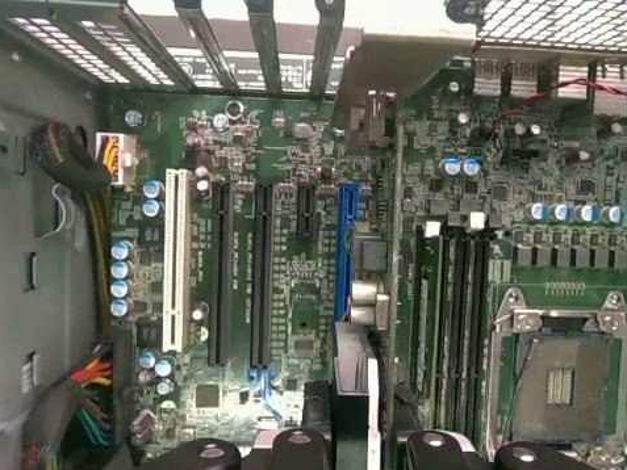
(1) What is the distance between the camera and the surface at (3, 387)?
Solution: About 7.1 inches
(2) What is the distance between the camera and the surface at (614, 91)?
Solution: About 9.2 inches
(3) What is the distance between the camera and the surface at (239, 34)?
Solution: About 6.6 inches
